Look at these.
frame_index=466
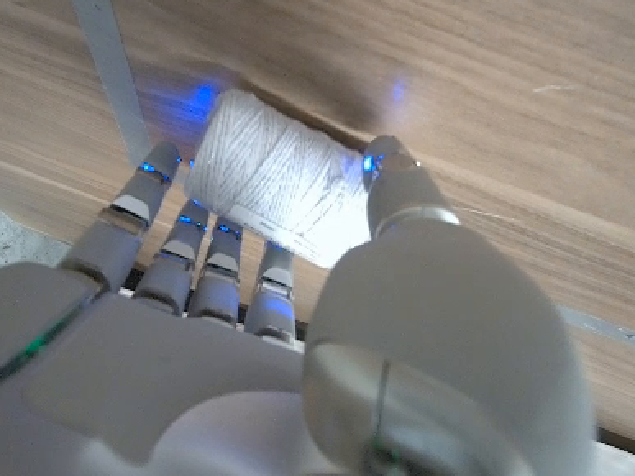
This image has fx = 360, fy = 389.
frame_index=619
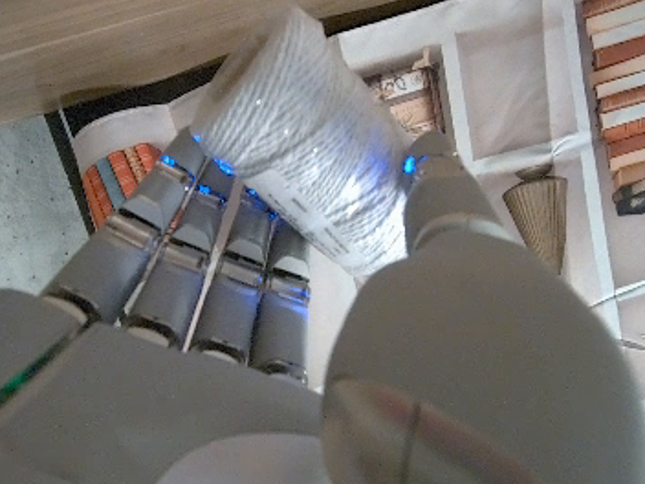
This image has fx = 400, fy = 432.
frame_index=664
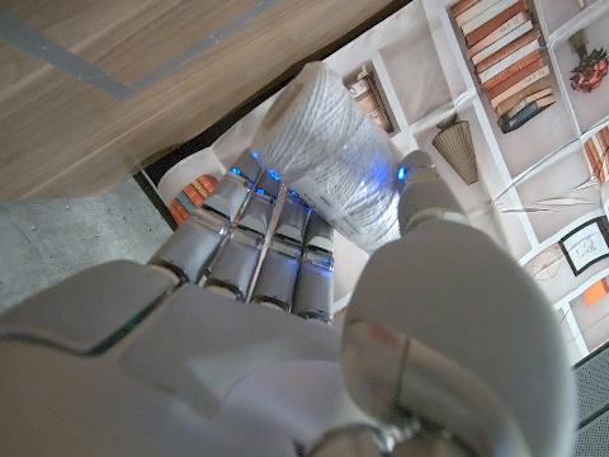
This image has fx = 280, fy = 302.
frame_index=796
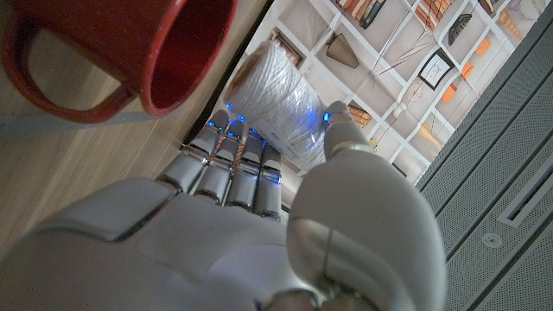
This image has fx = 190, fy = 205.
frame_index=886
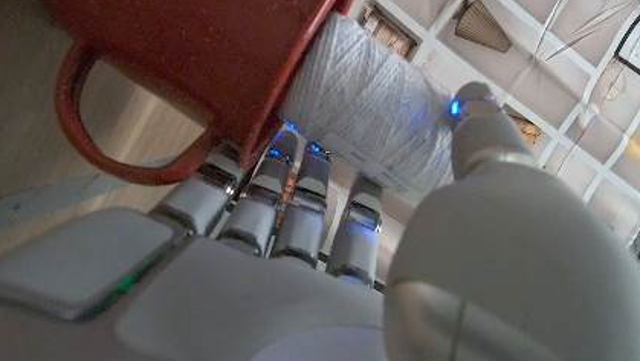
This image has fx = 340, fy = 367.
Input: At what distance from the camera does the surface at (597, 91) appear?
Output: about 0.688 meters
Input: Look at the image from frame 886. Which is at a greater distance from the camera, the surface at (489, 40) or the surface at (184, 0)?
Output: the surface at (489, 40)
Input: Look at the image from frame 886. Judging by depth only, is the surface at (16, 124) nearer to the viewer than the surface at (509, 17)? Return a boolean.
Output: true
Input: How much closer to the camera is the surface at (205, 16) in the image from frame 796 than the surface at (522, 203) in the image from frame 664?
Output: 0.438 meters
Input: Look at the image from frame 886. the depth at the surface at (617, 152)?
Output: about 0.709 meters
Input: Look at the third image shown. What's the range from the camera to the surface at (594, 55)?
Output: about 0.554 meters
